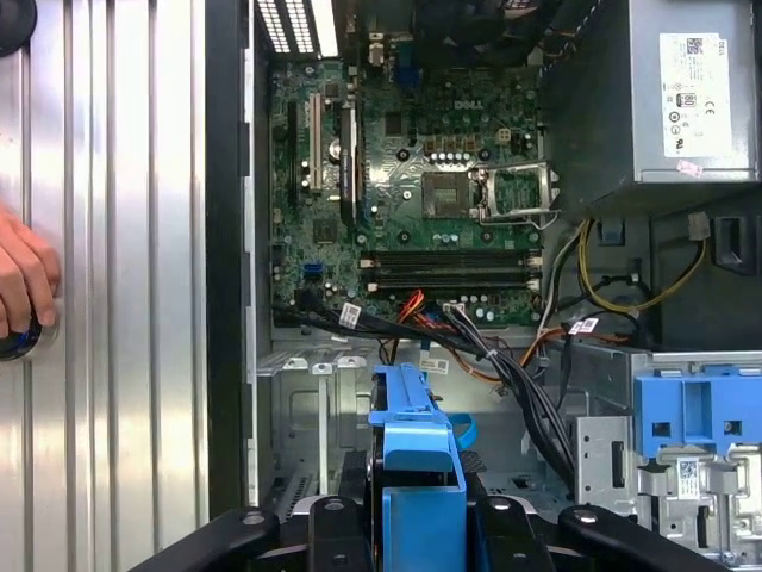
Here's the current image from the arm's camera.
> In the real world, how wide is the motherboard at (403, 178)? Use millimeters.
244
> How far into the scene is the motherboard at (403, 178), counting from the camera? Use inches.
17
